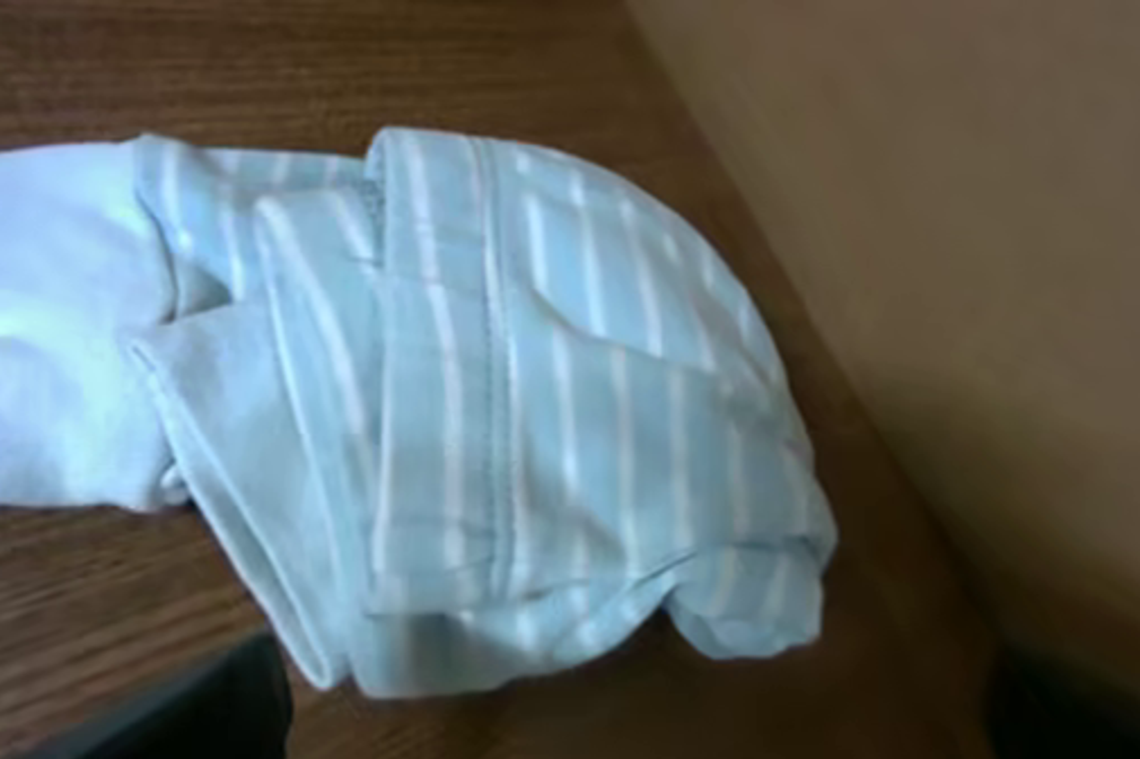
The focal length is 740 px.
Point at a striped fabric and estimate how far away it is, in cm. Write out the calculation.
Position in the image: (468, 382)
Endpoints: (164, 421), (788, 398)
Apparent span = √((788 − 164)² + (421 − 398)²) = 624 px
Real span ≈ 11.4 cm
Depth = focal length × real span ÷ apparent span = 740 × 11.4 ÷ 624 = 13.5 cm
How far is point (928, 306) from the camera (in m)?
0.20
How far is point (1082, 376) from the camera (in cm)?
17.1
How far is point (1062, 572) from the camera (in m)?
0.19
